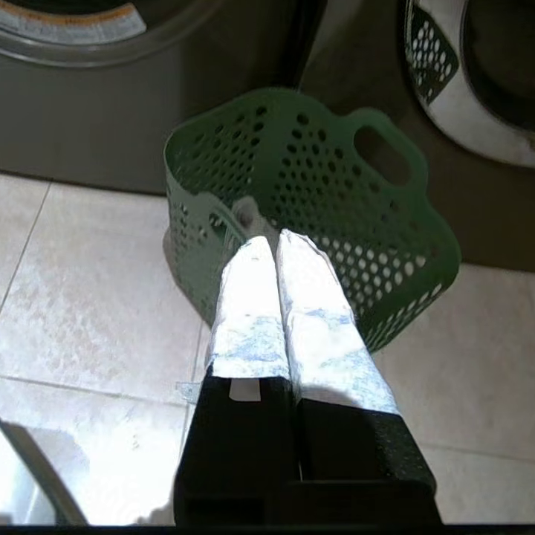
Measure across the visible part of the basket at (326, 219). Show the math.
Physical size ≈ 38.7 cm
Edge pixels: (166, 191), (457, 242)
Apparent size = √((457 − 166)² + (242 − 191)²) = 295 px
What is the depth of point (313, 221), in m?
0.83
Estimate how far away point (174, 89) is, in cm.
73.2
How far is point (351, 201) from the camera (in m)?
0.74
